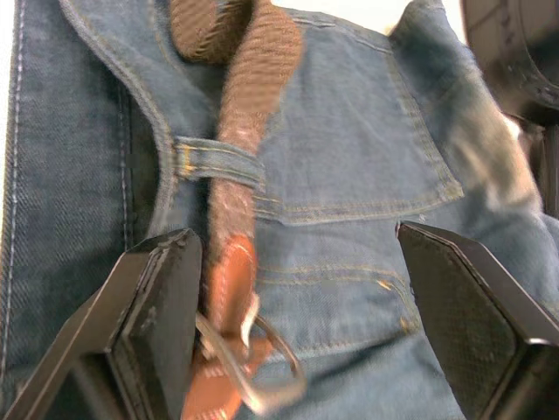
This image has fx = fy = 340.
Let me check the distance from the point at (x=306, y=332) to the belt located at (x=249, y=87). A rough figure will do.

11 centimeters

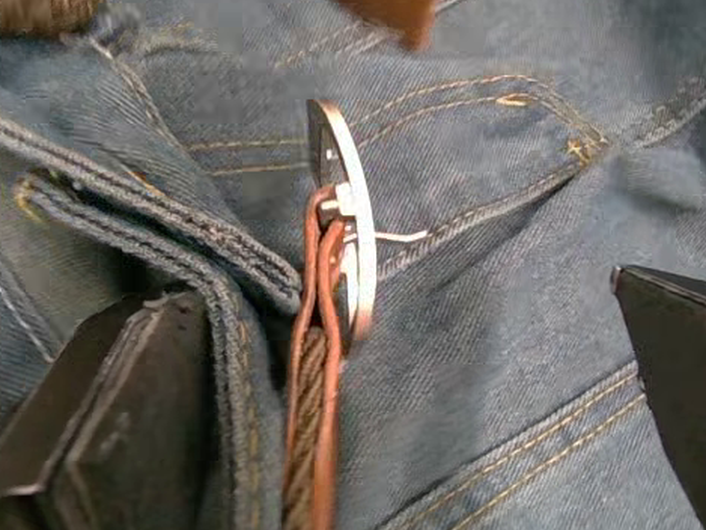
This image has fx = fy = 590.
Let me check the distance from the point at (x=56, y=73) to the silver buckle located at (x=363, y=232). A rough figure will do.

6 centimeters

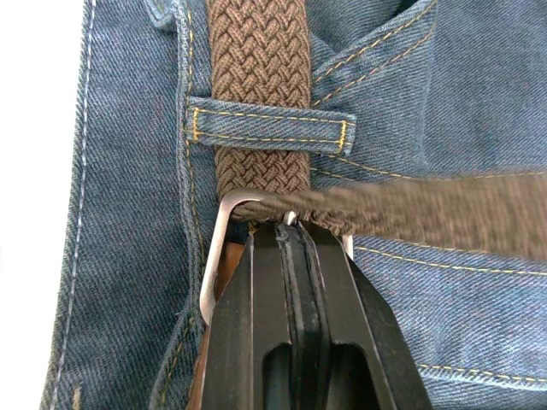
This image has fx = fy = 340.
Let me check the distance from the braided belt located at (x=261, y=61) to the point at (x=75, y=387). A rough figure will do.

10 centimeters

